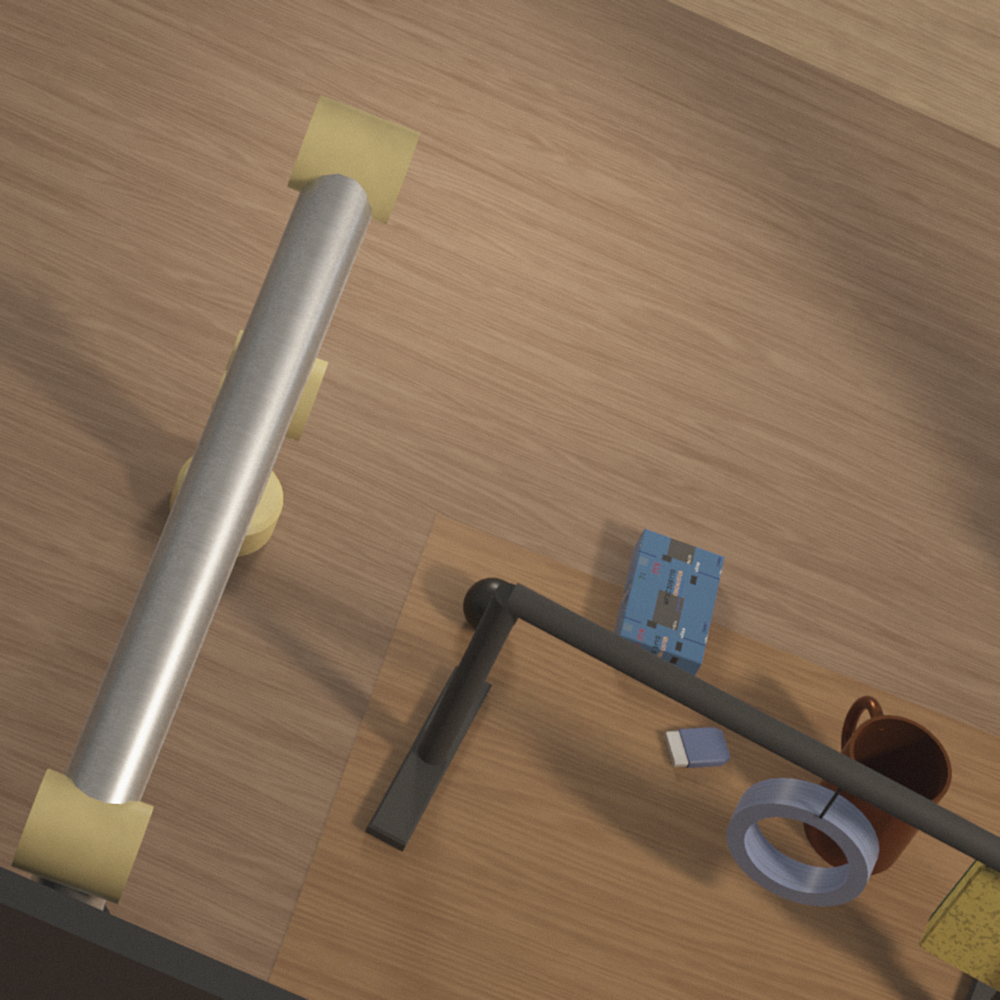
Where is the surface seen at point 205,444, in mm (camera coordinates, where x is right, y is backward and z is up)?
(-175, -1998, 33)

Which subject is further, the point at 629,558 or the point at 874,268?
the point at 874,268

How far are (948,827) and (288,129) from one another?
863 mm

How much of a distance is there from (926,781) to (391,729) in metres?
0.390

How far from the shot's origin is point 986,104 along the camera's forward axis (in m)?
4.085

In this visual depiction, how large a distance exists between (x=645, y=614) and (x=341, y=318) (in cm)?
34.7

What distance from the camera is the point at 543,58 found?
2854mm

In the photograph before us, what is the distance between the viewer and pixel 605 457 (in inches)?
102.79

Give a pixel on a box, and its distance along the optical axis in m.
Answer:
(670,599), 2.509 m

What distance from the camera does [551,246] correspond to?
272.8cm

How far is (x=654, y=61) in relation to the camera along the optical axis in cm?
289.1

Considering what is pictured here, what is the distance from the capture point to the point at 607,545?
2.559 m

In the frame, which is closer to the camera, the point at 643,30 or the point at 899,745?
the point at 899,745

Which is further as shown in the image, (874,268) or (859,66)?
(859,66)

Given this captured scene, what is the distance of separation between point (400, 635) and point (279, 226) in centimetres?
38.9

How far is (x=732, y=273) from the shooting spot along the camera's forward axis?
2767mm

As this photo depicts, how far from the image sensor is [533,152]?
2.785m

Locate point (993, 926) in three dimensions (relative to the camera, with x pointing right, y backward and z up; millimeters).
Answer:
(334, -2271, -288)
